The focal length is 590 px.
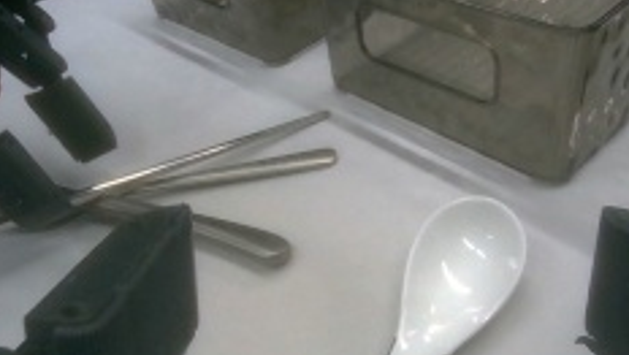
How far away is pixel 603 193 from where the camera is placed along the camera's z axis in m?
0.253

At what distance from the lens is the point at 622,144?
0.274 m

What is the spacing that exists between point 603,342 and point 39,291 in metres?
0.236

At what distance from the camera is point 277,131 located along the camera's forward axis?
322 mm

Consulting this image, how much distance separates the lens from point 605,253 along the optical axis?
9.4 centimetres

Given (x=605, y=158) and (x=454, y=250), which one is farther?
(x=605, y=158)

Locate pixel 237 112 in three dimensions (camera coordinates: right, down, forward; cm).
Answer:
(-4.4, -3.7, 34.6)

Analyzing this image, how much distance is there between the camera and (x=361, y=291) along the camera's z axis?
23.3cm

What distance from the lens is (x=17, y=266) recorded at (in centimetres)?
27.4

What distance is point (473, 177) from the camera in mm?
273

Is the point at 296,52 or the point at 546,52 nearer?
the point at 546,52

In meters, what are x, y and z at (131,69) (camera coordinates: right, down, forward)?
(-0.124, -0.073, 0.408)

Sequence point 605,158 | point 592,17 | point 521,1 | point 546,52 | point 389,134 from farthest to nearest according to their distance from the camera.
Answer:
point 521,1 → point 592,17 → point 389,134 → point 605,158 → point 546,52

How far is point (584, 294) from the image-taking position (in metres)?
0.215

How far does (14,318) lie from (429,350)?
0.174 metres

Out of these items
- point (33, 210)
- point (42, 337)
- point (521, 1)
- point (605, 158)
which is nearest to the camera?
point (42, 337)

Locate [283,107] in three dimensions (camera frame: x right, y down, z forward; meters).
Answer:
(-0.018, -0.040, 0.344)

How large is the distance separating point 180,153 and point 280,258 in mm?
107

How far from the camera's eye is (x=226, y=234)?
263 millimetres

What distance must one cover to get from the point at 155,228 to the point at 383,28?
22.2 cm

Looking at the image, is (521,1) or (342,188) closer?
(342,188)

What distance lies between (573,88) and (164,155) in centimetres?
20.8
